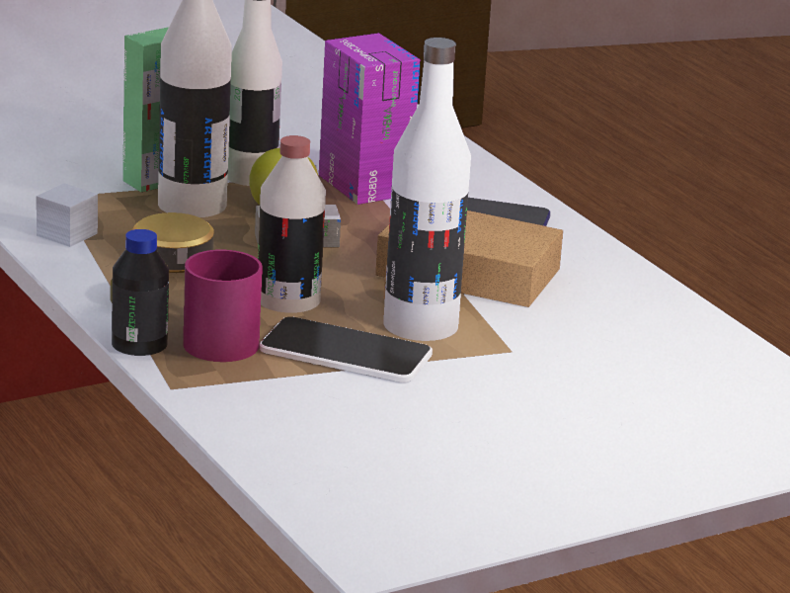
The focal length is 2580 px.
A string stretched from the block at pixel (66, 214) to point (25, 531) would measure 102 centimeters.
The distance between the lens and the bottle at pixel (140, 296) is 248 centimeters.
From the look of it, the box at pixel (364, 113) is 283 centimeters from the camera.
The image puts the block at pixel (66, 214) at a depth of 272 centimeters.
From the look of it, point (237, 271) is 254 centimeters from the camera.
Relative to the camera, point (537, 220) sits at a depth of 285 centimeters.
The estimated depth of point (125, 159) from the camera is 288 centimeters.
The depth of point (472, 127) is 513 centimeters.
